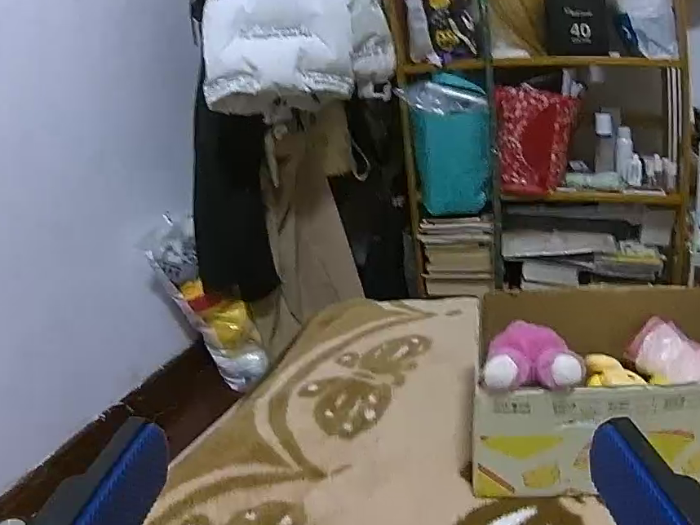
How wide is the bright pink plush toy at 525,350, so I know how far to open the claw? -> About 0.055 metres.
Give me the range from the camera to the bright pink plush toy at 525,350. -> About 0.317 metres.
